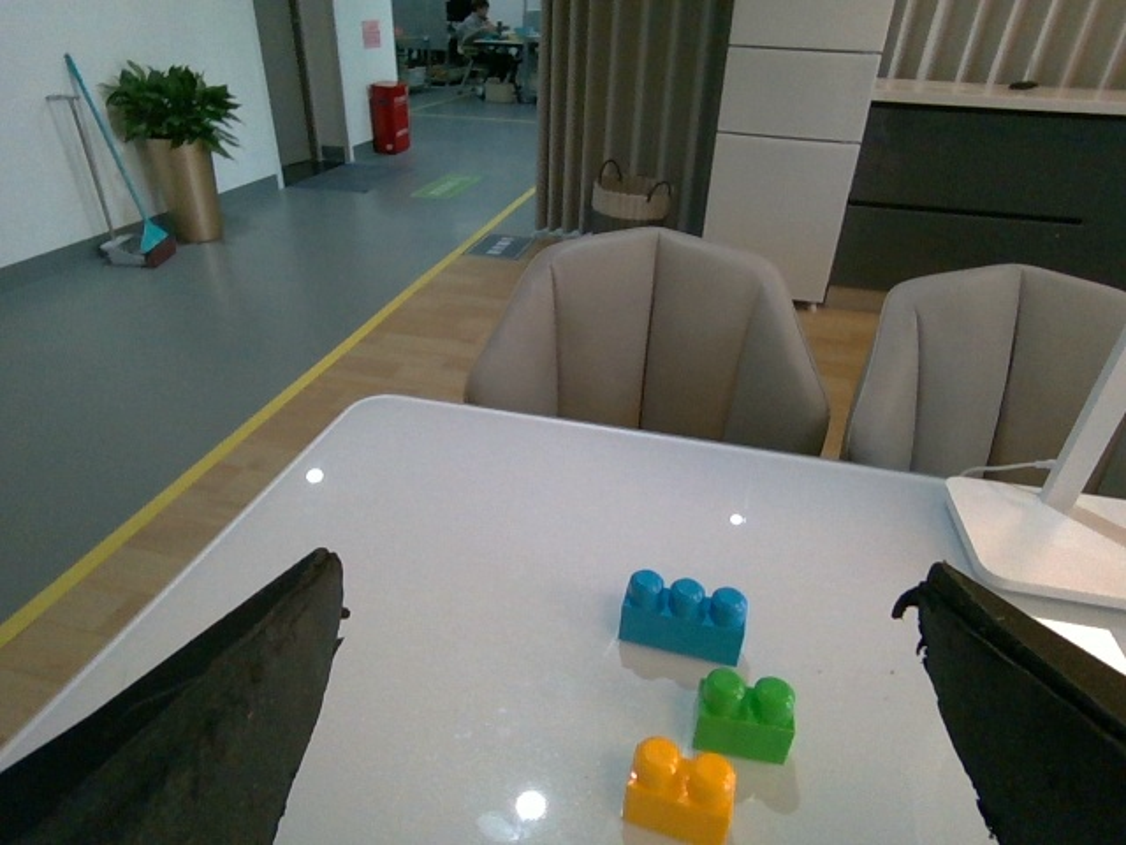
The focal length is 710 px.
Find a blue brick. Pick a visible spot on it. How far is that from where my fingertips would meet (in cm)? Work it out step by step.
Where the fingertips would meet: pixel (622, 580), depth ≈ 10.2 cm
Blue brick: pixel (681, 620), depth ≈ 53.5 cm
Ahead = object depth - fingertip depth = 53.5 - 10.2 = 43.3 cm
Right of the fingertips ≈ 8.3 cm
Down from the fingertips ≈ 12.2 cm
Total distance = √(ahead² + right² + down²) = √(43.3² + 8.3² + 12.2²) = 45.7 cm
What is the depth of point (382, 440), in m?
0.83
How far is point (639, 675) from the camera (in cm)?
54.3
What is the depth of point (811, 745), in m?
0.49
